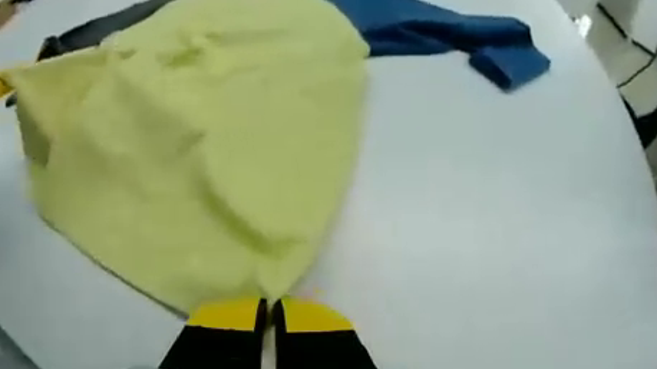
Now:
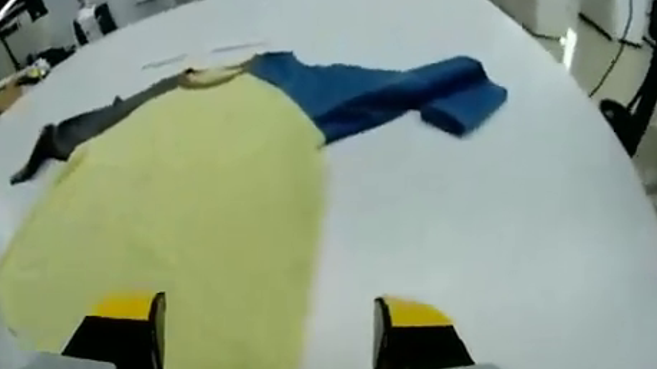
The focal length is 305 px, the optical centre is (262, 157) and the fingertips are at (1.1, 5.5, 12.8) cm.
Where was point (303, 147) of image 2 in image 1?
[350, 53]
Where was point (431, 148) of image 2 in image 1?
[475, 92]
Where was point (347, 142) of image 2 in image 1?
[393, 61]
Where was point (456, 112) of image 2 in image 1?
[504, 66]
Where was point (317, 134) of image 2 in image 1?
[364, 45]
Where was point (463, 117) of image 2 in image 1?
[510, 73]
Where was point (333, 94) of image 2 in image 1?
[384, 12]
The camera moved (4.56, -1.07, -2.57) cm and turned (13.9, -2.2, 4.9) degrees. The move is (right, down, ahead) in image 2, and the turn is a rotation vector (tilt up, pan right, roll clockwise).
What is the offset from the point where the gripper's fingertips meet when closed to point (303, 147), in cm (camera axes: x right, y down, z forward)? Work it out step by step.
In image 1: (350, 53)
Lens distortion: too large to triangulate
Depth ≈ 26.0 cm
Right of the camera = (x − centre x) × depth / focal length = (303 − 262) × 26.0 / 305 = 3.5 cm
Down from the camera = (y − centre y) × depth / focal length = (147 − 157) × 26.0 / 305 = -0.9 cm
From the fingertips = (right, down, depth) − fingertips = (3.5, -0.9, 26.0) − (1.1, 5.5, 12.8) = (2.4, -6.4, 13.2) cm
Is that point where the fingertips would close? no
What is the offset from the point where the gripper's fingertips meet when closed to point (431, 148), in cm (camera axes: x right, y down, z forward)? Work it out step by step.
In image 1: (475, 92)
Lens distortion: too large to triangulate
Depth ≈ 22.3 cm
Right of the camera ≈ 13.8 cm
Down from the camera ≈ -0.7 cm
From the fingertips = (right, down, depth) − fingertips = (13.8, -0.7, 22.3) − (1.1, 5.5, 12.8) = (12.7, -6.2, 9.5) cm
Is that point where the fingertips would close? no
